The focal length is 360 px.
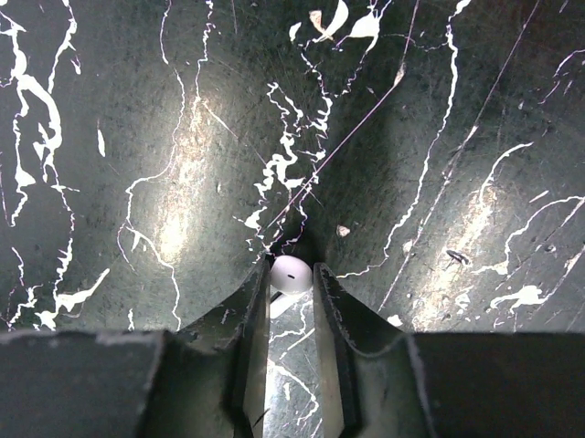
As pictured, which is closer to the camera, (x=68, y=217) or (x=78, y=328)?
(x=68, y=217)

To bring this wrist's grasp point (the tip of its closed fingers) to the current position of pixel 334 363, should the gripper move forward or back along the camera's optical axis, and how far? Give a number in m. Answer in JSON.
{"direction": "back", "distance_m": 0.066}

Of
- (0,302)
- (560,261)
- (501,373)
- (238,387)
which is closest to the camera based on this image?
(501,373)

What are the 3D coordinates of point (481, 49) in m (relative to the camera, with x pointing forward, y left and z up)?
(0.119, -0.062, 0.058)

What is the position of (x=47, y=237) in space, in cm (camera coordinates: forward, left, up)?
(15.6, 11.0, -0.7)

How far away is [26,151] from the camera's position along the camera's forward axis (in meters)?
0.143

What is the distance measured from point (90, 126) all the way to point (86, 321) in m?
0.094

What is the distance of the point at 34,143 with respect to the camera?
0.466 ft

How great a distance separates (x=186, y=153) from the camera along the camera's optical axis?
0.139 m

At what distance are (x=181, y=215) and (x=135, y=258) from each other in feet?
0.101

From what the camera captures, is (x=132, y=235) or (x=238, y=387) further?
(x=132, y=235)

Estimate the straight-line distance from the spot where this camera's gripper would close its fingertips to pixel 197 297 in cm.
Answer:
4.6

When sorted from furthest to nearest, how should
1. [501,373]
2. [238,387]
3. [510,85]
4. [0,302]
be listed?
[0,302], [510,85], [238,387], [501,373]

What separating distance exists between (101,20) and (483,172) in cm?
14.9

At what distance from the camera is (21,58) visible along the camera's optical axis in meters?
0.131

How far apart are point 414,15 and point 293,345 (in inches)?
5.54

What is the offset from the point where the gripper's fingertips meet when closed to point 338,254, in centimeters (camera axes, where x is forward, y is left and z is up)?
(0.0, -1.9, 0.6)

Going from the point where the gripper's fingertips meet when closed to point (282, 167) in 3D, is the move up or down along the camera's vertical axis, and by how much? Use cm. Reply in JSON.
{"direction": "up", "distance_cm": 4.1}

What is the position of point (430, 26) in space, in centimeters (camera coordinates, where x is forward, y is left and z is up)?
(11.8, -4.5, 6.6)

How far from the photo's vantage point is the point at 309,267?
0.486 feet

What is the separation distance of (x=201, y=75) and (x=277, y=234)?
67 mm

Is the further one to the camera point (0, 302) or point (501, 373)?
point (0, 302)

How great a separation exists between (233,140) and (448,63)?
0.081 m

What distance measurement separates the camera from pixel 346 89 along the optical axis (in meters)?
0.127

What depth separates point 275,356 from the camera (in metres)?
0.169

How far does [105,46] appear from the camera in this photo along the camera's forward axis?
128 millimetres

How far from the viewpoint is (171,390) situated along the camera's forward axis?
4.3 cm
